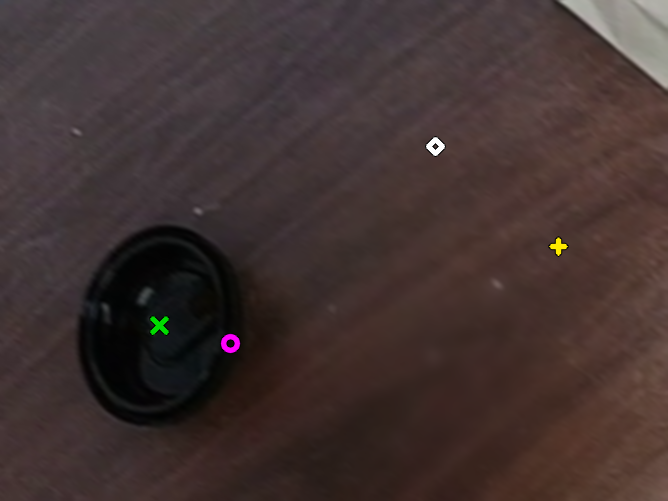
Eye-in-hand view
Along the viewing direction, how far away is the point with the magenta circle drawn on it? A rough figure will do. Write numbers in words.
thirty-one centimetres
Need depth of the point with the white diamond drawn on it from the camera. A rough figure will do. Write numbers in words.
thirty-three centimetres
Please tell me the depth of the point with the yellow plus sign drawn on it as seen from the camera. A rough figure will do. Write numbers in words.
twenty-nine centimetres
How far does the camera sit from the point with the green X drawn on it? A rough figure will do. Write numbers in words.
thirty-five centimetres
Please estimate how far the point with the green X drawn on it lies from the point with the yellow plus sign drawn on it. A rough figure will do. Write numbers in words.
nineteen centimetres
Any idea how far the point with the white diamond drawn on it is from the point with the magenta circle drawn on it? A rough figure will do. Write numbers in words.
thirteen centimetres
